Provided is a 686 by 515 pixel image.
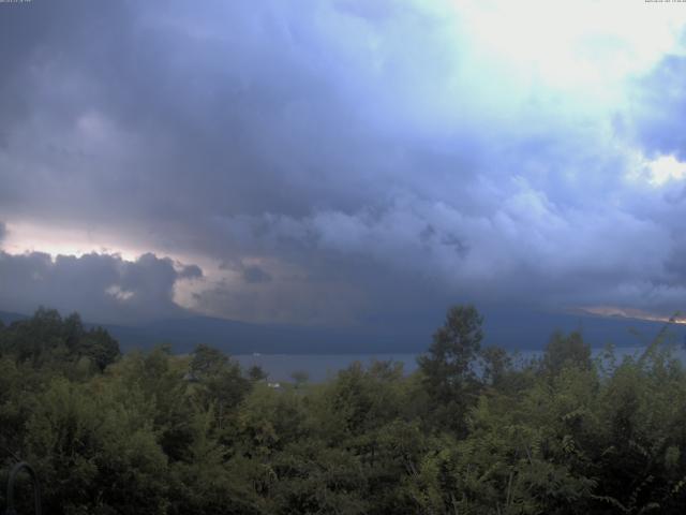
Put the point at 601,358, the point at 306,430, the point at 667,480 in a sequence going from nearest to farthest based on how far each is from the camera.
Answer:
the point at 667,480 → the point at 601,358 → the point at 306,430

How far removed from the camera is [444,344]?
15969 mm

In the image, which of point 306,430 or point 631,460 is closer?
point 631,460

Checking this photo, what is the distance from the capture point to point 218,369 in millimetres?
13516

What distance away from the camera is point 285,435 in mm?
11836

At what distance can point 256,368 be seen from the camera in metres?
14.4

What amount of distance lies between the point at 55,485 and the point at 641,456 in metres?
6.80

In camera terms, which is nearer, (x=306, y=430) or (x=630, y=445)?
(x=630, y=445)

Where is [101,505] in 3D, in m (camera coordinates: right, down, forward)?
(-2.96, 3.04, 7.80)

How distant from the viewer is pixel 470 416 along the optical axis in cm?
1009

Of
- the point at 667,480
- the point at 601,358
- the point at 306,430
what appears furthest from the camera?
the point at 306,430

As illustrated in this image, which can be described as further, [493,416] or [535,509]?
[493,416]

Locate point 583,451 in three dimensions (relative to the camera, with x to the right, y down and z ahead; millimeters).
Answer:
(2756, 2216, 7293)

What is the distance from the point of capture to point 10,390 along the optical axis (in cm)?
972

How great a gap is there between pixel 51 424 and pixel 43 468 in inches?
31.9

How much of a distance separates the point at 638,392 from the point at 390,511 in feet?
11.8

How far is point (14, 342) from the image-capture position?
19.9 m

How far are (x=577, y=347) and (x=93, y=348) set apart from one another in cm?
1672

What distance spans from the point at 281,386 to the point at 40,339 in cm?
1396

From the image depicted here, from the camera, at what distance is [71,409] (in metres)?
8.33

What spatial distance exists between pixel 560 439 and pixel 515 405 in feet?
7.75

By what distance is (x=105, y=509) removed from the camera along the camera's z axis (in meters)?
7.77

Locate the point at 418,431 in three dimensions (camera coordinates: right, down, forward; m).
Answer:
(1.08, 2.48, 9.07)
